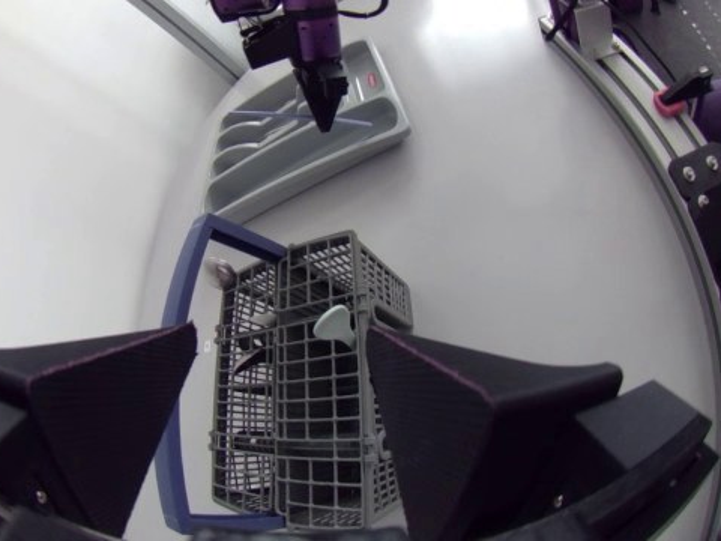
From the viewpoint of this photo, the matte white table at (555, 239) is 29 cm away.
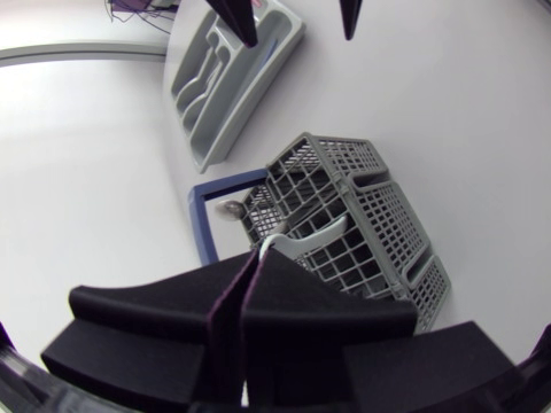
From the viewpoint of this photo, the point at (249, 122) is 46 cm away.
